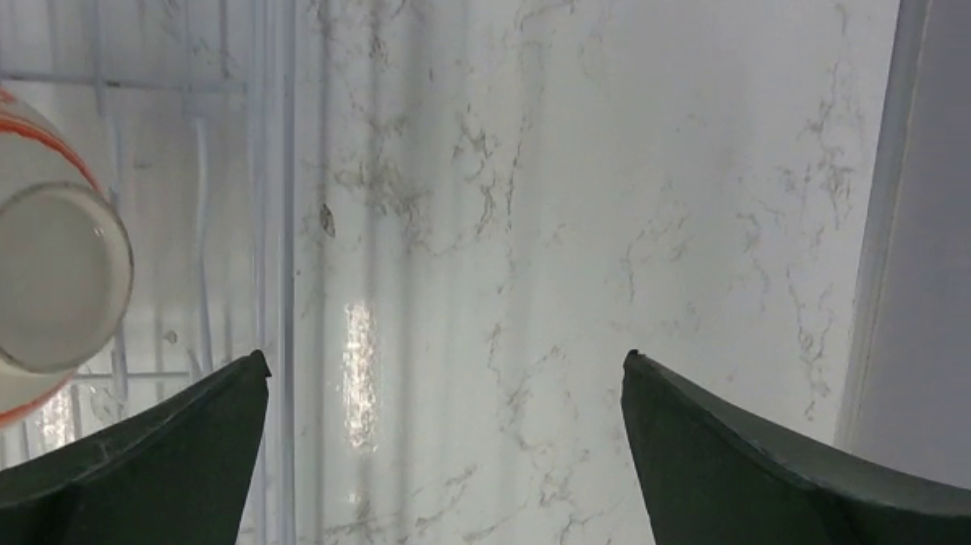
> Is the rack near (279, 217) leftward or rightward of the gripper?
Left
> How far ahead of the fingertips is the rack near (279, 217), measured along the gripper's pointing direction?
About 110 millimeters
